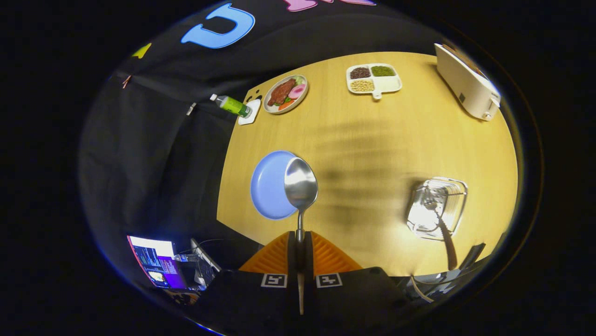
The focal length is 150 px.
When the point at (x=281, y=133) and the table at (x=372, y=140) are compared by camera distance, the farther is the point at (x=281, y=133).
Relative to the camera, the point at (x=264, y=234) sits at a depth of 437 mm.
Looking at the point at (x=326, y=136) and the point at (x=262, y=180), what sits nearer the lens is the point at (x=326, y=136).
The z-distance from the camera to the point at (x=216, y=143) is 962 mm.
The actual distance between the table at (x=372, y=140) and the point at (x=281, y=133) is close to 293 mm.
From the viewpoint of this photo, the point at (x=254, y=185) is 458 mm away.
